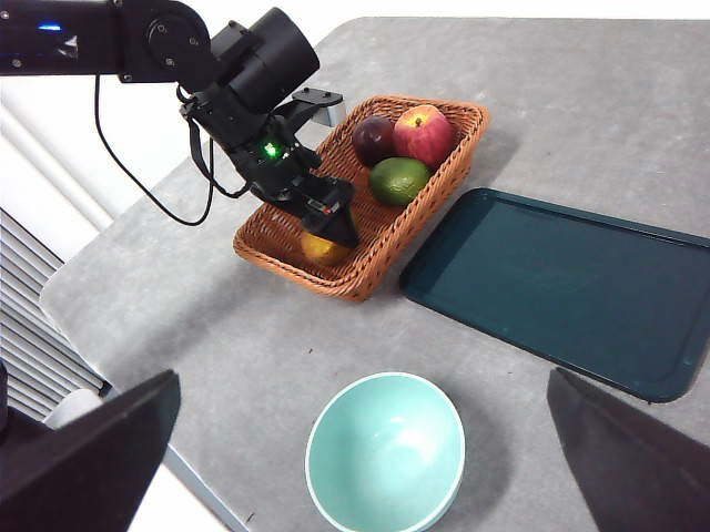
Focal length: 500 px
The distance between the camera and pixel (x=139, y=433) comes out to ten centimetres.
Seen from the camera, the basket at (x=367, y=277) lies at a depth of forty-nine centimetres.
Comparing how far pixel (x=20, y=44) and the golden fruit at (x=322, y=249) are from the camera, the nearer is pixel (x=20, y=44).
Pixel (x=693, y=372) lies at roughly thirty-seven centimetres from the camera.
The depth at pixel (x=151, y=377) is fifty-six centimetres.
